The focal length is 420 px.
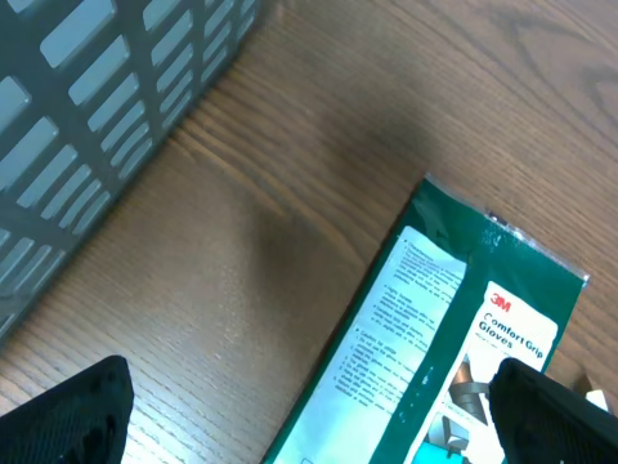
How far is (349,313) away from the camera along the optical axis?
10.55 inches

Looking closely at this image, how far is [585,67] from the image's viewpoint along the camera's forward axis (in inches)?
14.20

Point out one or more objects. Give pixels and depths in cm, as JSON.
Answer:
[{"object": "glove packet", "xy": [448, 348], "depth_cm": 26.8}]

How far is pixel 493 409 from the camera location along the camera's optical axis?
0.311 ft

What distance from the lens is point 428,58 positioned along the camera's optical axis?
336mm

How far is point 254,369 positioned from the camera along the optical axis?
261mm

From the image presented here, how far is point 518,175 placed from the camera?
0.325 meters

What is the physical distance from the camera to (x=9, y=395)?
0.236m

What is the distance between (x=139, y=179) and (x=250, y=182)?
0.238 ft

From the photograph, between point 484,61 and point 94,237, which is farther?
point 484,61

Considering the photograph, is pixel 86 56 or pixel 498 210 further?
pixel 498 210

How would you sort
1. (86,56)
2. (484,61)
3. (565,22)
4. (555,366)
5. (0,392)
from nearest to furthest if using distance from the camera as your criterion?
(86,56) < (0,392) < (555,366) < (484,61) < (565,22)

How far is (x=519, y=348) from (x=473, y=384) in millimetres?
43

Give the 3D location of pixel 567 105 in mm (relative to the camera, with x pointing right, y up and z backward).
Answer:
(217, 106, -348)

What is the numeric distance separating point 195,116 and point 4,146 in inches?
7.22

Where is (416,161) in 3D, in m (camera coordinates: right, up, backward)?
(0.080, 0.052, -0.313)

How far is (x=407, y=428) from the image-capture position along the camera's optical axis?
25.1cm

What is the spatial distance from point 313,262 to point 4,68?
0.206 meters
